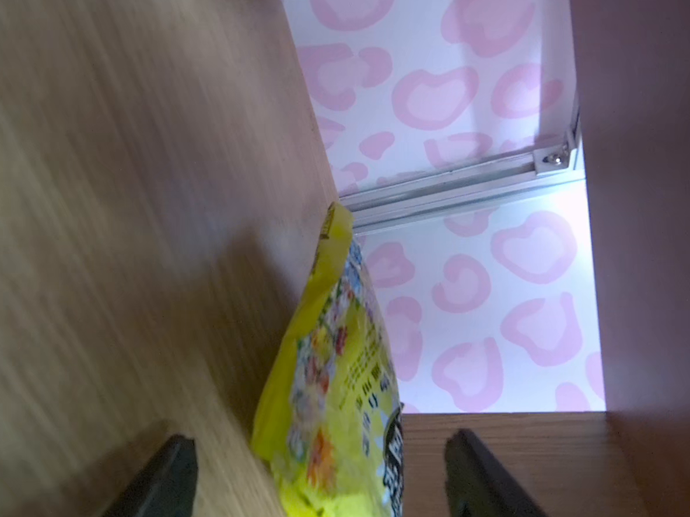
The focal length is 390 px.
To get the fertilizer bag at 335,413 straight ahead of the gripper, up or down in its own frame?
down
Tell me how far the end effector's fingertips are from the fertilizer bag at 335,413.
37 mm
